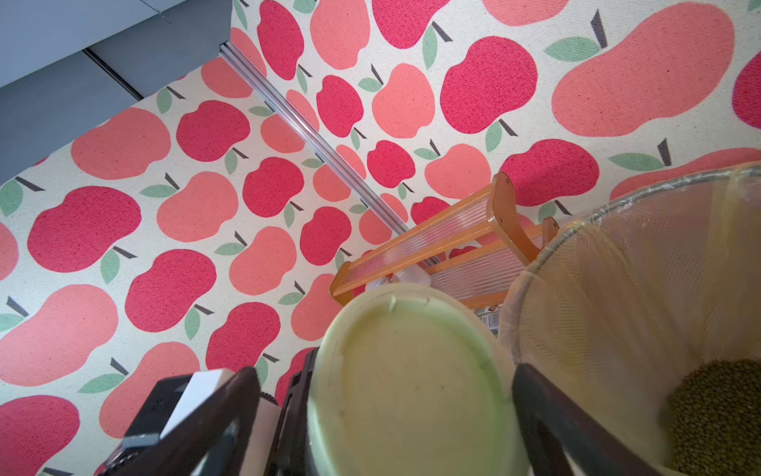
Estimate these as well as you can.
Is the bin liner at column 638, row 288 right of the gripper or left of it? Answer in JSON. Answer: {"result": "right"}
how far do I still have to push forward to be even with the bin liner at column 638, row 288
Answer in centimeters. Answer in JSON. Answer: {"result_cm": 17.0}
